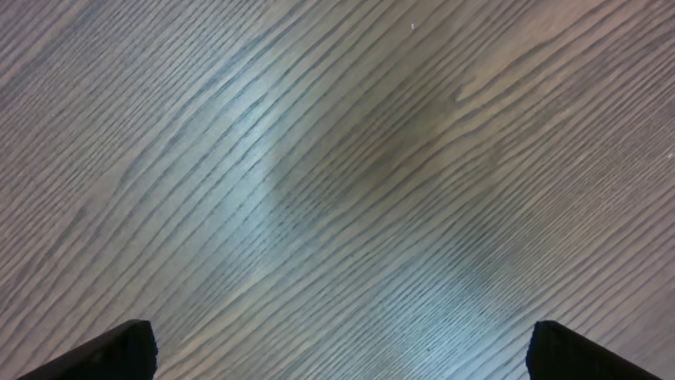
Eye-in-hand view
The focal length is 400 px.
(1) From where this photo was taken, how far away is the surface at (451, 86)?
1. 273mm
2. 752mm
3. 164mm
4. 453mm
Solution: 1
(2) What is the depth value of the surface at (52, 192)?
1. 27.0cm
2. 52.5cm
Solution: 1
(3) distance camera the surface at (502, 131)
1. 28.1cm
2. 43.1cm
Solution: 1
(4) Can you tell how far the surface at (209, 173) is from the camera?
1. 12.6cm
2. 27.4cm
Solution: 2
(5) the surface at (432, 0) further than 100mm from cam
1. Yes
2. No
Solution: 1
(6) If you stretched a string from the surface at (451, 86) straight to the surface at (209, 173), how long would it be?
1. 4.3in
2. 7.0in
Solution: 2
